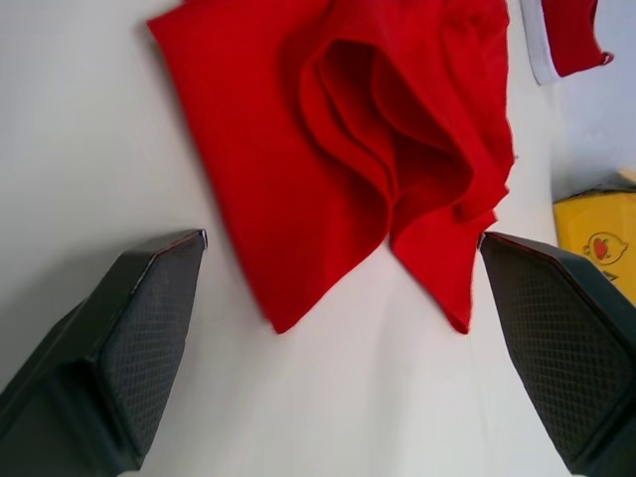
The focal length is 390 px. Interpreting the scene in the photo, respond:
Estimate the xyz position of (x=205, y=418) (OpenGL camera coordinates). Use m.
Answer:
(-0.027, -0.043, -0.091)

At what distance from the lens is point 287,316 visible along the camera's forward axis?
4.35 inches

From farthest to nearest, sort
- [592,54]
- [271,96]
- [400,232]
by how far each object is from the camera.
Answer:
[592,54] > [400,232] > [271,96]

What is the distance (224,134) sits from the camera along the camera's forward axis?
0.101 metres

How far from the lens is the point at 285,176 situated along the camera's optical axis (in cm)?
11.2

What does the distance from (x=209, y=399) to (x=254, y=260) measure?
0.036m

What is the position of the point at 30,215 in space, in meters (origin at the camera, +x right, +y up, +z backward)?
(-0.054, 0.004, -0.072)

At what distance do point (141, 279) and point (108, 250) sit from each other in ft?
0.074

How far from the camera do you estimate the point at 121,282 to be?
64mm

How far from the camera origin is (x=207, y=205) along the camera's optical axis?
99mm

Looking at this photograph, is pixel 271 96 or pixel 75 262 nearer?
pixel 75 262

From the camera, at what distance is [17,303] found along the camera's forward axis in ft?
0.230

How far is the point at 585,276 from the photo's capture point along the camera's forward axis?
0.066 meters

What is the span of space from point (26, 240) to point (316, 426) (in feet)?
0.294

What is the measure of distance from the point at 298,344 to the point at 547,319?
67mm

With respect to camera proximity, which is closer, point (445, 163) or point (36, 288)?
point (36, 288)

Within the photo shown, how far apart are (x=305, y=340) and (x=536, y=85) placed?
45.9 cm

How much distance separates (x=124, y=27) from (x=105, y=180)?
0.122ft

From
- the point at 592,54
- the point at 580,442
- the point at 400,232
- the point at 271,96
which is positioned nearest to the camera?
the point at 580,442

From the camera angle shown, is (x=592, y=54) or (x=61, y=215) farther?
(x=592, y=54)

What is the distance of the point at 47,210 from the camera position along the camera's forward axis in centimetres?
7.4

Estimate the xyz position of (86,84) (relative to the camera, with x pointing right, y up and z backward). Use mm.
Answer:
(-49, 32, -81)

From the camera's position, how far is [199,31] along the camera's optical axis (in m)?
0.095
